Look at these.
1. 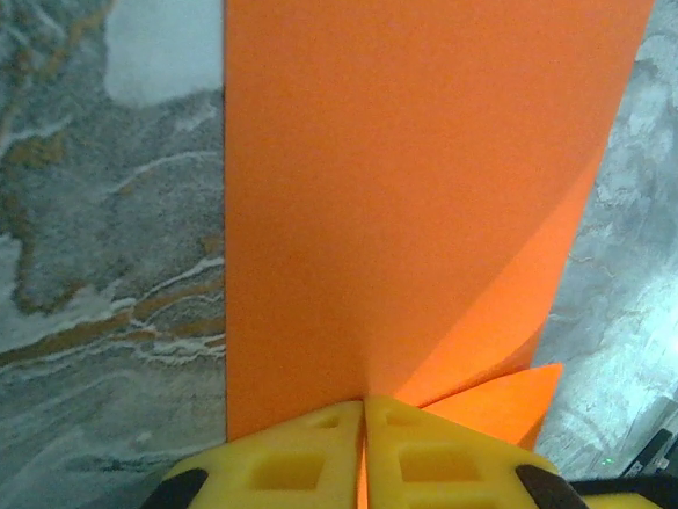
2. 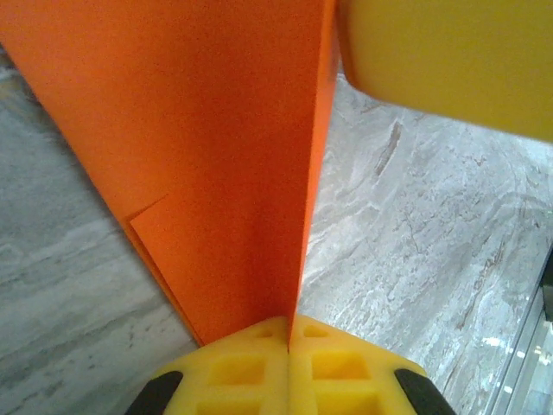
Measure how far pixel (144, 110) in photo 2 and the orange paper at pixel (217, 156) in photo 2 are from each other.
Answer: 1.7 cm.
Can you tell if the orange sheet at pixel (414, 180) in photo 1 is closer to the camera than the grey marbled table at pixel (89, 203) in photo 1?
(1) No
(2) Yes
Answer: 1
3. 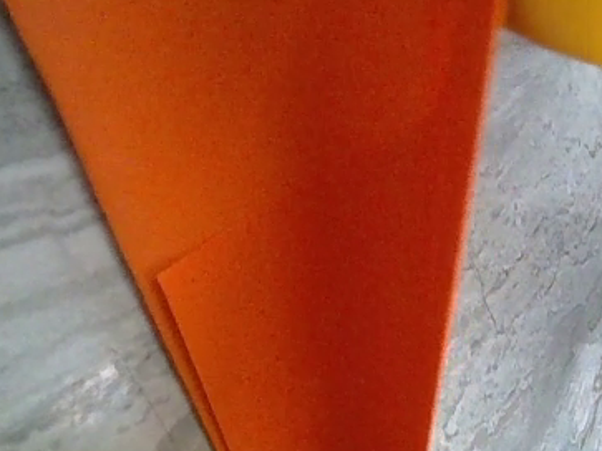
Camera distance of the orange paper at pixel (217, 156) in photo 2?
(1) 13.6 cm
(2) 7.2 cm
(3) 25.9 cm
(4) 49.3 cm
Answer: 2
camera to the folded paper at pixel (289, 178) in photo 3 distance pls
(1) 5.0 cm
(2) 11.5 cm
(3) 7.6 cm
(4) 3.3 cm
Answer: 3
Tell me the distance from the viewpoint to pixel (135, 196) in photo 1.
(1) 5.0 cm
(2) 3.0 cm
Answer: 1
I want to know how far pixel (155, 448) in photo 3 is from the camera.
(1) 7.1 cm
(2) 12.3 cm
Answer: 1
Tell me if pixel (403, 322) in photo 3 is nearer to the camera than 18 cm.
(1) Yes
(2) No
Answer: 1
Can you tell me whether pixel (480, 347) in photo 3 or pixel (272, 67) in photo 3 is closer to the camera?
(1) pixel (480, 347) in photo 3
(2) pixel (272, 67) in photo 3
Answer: 2
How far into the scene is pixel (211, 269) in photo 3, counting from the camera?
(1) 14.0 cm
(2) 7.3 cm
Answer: 2
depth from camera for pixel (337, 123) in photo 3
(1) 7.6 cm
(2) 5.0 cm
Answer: 1
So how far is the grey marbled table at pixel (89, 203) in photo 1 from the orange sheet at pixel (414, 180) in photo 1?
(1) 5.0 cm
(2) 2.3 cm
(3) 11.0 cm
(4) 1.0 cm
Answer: 1
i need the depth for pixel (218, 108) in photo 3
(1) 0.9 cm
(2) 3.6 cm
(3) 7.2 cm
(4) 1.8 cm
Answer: 3
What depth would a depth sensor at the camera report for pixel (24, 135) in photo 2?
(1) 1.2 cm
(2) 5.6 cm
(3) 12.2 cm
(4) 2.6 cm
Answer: 2
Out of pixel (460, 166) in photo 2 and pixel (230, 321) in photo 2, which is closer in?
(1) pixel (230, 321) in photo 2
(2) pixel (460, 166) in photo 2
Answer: 1
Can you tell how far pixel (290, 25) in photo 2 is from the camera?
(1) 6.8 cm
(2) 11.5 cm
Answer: 1
